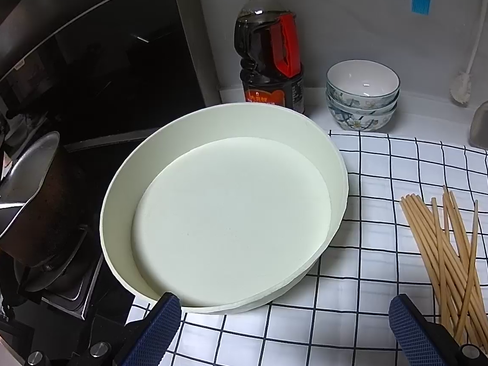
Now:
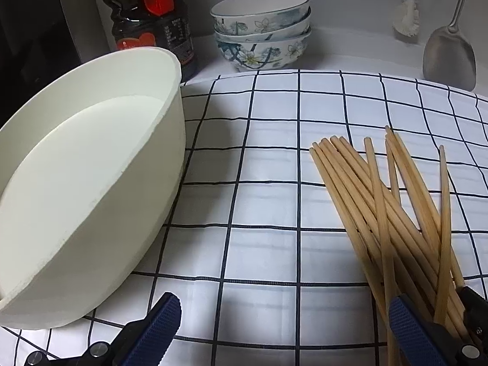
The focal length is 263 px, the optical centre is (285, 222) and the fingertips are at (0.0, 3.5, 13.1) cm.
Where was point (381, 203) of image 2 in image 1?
[440, 239]
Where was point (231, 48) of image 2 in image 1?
[343, 114]
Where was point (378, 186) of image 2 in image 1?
[438, 229]
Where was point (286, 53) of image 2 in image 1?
[381, 122]
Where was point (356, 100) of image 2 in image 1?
[425, 164]
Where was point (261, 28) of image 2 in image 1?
[368, 106]
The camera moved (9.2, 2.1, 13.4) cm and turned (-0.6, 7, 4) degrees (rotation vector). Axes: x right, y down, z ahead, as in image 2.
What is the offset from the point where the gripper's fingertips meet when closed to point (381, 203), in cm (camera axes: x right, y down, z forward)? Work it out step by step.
Match in image 1: (440, 239)
Lens distortion: too large to triangulate
Estimated depth ≈ 17.7 cm
Right of the camera ≈ 6.9 cm
Down from the camera ≈ -1.3 cm
From the fingertips = (right, down, depth) - fingertips = (6.9, -1.3, 17.7) - (0.0, 3.5, 13.1) = (6.9, -4.8, 4.6) cm
Would the fingertips close on that exact spot? no
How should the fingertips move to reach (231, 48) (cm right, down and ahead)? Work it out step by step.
Match in image 1: (343, 114)
Lens distortion: too large to triangulate
Estimated depth ≈ 24.2 cm
Right of the camera ≈ -6.0 cm
Down from the camera ≈ -19.3 cm
From the fingertips = (right, down, depth) - fingertips = (-6.0, -19.3, 24.2) - (0.0, 3.5, 13.1) = (-6.0, -22.8, 11.1) cm
Would the fingertips close on that exact spot? no
